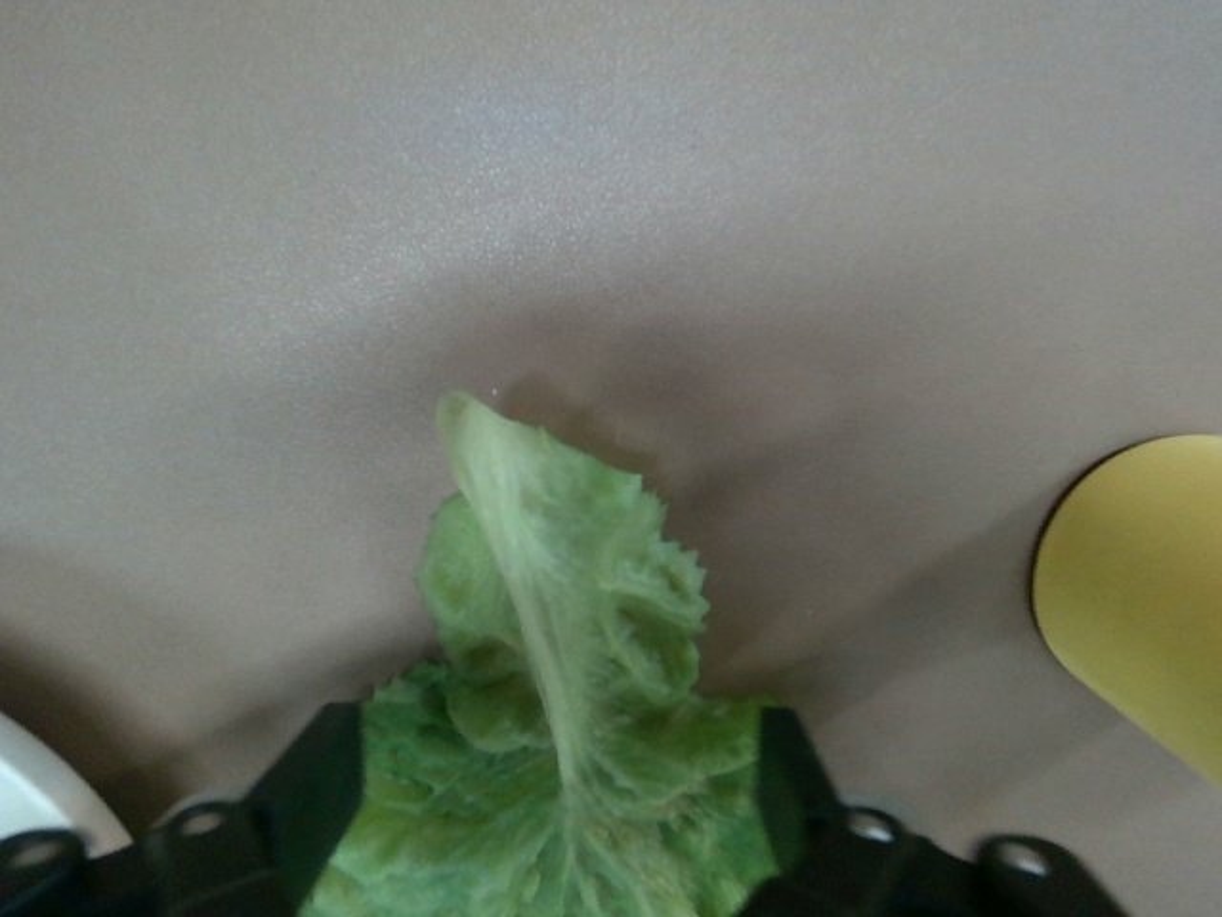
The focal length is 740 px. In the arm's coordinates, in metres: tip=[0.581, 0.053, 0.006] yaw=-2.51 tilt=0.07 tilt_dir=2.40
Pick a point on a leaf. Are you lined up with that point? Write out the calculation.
Leaf: at (554, 652)
Going straight down, the gripper lands at: (566, 730)
Offset right in the image ≈ -0.001 m
Offset up in the image ≈ 0.024 m
Image right, in the arm's axes = (cos(yaw), sin(yaw)) = (cos(-2.51), sin(-2.51)) = (-0.807, -0.590)
Image up, in the arm's axes = (-sin(yaw), cos(yaw)) = (0.590, -0.807)
Move = offset right × image right + offset up × image up = -0.001 × (-0.807, -0.590) + 0.024 × (0.590, -0.807) = (0.015, -0.019) m
New position = tip + move = (0.581, 0.053) + (0.015, -0.019) = (0.596, 0.034) m
Distance to move = √(0.015² + (-0.019)²) = 0.024 m
Lined up (within 0.02 m)? 0.024 ≥ 0.02, so no
